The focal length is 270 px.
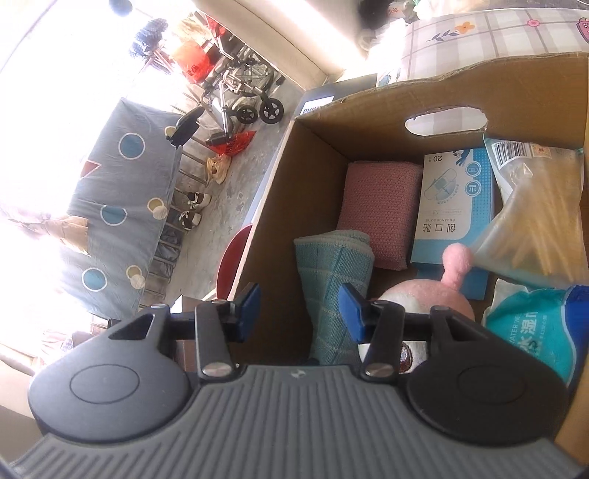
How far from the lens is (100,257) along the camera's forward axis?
1.76 meters

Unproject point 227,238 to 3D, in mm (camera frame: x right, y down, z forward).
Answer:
(-430, 89, 1641)

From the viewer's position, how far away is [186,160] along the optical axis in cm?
213.1

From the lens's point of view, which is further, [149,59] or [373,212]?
[149,59]

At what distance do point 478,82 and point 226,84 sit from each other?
1673mm

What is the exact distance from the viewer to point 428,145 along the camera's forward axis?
0.768 ft

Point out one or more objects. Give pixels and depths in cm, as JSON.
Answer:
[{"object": "blue plaster box", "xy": [457, 206], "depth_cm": 20.9}, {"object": "plush toy", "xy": [423, 295], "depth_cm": 17.0}, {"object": "teal cloth", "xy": [331, 279], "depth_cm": 22.5}]

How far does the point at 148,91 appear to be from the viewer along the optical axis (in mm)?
1880

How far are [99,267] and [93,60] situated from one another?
1.79 m

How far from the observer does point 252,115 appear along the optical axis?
194.8cm

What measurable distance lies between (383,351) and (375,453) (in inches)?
1.30

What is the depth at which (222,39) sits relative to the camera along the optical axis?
1371 millimetres

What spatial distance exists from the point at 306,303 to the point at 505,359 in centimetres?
21.3

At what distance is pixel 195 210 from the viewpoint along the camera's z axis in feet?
6.89

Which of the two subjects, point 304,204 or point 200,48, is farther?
point 200,48

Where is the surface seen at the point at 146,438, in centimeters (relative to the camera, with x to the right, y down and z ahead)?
(-2.7, 3.8, 3.2)

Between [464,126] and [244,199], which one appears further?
[244,199]

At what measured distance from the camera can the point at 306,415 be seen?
4.4 centimetres
